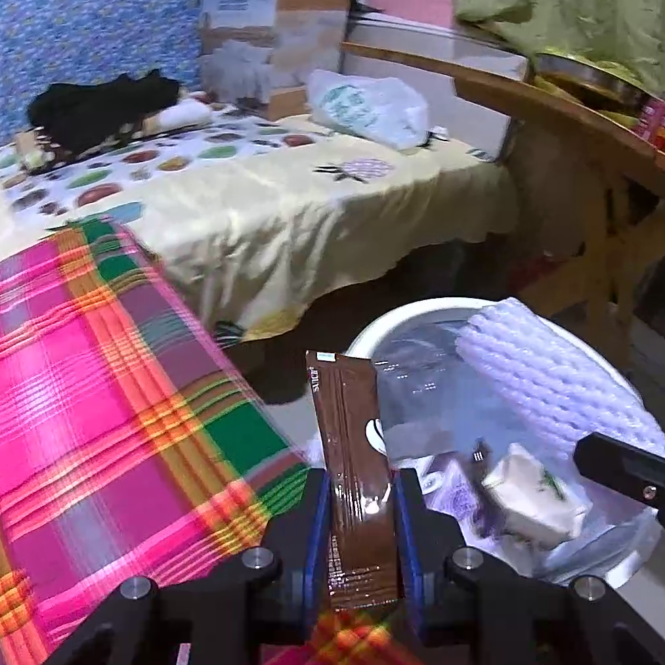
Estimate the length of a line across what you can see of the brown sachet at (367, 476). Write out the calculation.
Actual size ≈ 1.8 cm
Edges: (331, 480), (391, 475)
Apparent size = √((391 − 331)² + (480 − 475)²) = 60 px
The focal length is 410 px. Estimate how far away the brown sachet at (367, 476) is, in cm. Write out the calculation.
Distance from the camera = focal length × actual size ÷ apparent size = 410 × 1.8 ÷ 60 = 12.3 cm
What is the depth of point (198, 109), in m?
0.82
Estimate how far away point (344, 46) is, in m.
0.36
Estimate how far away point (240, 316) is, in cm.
60.4
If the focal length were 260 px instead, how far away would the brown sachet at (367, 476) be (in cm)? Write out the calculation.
Distance from the camera = focal length × actual size ÷ apparent size = 260 × 1.8 ÷ 60 = 7.8 cm
